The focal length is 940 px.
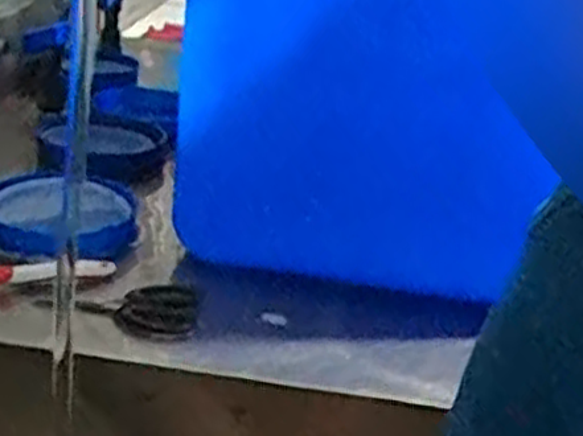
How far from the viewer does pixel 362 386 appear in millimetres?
595

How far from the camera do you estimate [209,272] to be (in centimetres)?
65.8

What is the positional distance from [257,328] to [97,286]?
121mm

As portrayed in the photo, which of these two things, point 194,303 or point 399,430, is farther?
point 399,430

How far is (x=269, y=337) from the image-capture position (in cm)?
61.8

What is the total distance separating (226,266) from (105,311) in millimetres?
92

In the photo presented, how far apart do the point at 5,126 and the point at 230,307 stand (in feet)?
1.121

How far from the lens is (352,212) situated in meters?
0.666

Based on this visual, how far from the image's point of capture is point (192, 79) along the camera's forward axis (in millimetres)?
664

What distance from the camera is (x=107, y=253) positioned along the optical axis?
0.685 metres

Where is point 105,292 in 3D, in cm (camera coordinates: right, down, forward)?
(-12.9, 5.2, 64.7)

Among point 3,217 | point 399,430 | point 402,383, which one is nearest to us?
point 402,383

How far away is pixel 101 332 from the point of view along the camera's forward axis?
0.591 m

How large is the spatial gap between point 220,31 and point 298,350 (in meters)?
0.223

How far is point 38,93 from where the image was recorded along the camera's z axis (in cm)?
91.9

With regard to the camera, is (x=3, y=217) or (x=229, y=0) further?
(x=3, y=217)

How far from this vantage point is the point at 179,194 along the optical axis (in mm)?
682

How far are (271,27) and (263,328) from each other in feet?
0.668

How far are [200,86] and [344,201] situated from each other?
0.428 feet

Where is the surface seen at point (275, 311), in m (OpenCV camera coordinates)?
(-0.011, 0.062, 0.630)

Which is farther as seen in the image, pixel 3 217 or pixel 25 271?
pixel 3 217

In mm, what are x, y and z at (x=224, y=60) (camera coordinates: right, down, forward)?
(-47, -109, 645)

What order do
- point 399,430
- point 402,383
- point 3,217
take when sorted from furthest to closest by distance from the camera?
point 399,430 > point 3,217 > point 402,383
